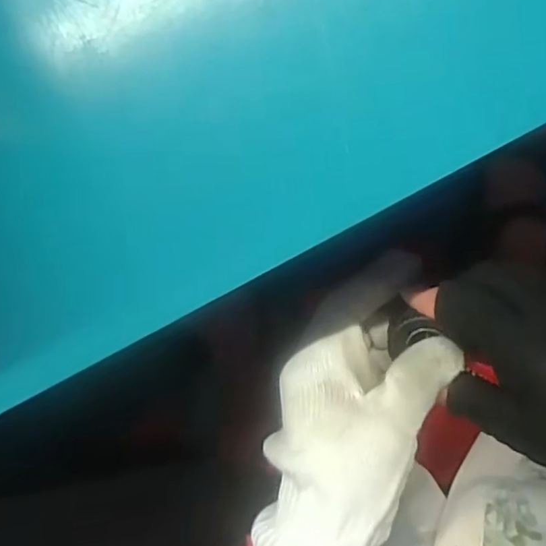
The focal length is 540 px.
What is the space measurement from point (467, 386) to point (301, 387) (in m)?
0.08

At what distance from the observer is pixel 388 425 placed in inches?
10.23

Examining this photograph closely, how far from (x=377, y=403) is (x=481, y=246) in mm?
375

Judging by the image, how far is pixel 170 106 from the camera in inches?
16.65

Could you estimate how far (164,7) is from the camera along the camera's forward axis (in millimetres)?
393

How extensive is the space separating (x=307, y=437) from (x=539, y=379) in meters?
0.10

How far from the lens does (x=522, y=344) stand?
240 mm

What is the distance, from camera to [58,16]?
0.35 metres

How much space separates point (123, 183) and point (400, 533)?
29.0 centimetres

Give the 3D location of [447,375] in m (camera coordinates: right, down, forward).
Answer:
(0.084, 0.045, 0.271)

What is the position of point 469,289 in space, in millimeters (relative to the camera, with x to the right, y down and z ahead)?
(91, 5, 253)

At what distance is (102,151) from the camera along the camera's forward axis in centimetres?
39.4

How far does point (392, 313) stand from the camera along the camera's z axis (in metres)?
0.29

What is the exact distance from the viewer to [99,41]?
0.37 metres

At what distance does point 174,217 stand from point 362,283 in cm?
20.3

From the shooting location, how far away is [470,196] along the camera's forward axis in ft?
1.88

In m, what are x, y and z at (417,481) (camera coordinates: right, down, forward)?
(0.090, 0.121, 0.364)
